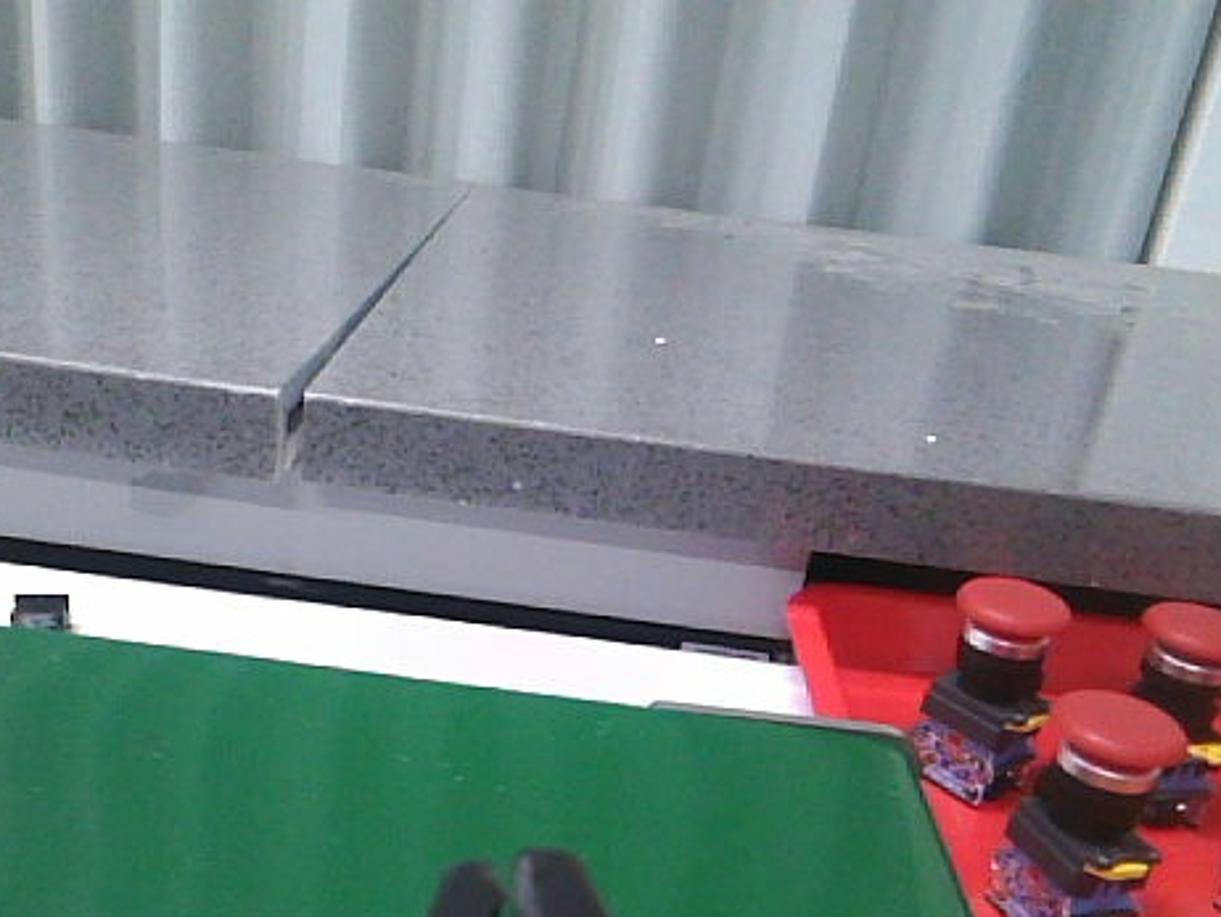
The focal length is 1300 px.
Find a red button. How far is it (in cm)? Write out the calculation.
Pixel: (1113, 728)
Edge pixels: (1063, 730), (1182, 730)
Size in the image = 1182 − 1063 = 119 px
Real size ≈ 3.5 cm
Depth = focal length × real size / size in the image = 1300 × 3.5 / 119 = 38.2 cm
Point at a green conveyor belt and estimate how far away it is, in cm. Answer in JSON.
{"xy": [75, 833], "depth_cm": 30.3}
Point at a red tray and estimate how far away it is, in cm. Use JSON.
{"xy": [873, 646], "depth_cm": 55.2}
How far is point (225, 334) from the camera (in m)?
0.582
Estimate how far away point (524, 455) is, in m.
0.523
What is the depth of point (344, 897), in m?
0.293
